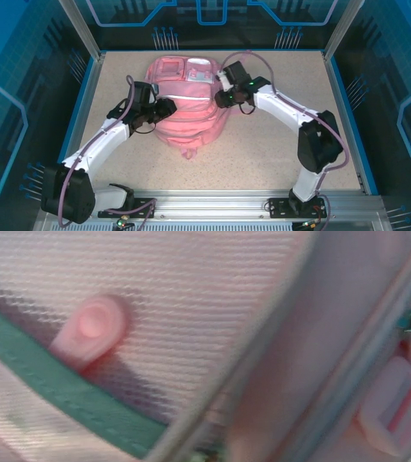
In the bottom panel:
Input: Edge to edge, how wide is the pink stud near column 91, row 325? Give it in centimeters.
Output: About 1.4 cm across.
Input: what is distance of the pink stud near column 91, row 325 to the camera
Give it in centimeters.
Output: Its depth is about 8.2 cm.
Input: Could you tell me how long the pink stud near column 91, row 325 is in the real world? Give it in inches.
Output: 0.8 in end to end.
